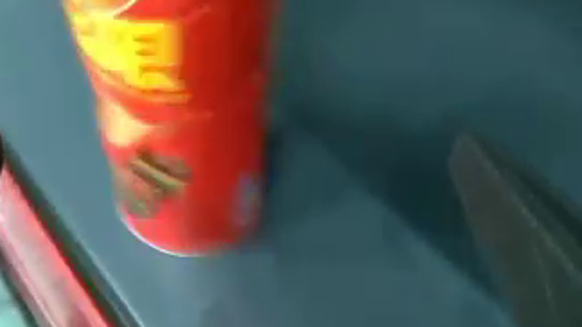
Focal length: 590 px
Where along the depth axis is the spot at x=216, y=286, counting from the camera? 0.256 meters
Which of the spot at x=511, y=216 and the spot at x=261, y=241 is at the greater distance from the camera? the spot at x=261, y=241
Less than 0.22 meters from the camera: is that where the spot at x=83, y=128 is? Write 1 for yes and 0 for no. 0
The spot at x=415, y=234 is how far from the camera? 0.281 meters
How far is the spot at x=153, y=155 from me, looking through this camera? 0.196 meters
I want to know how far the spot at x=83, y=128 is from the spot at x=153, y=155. 0.123 meters
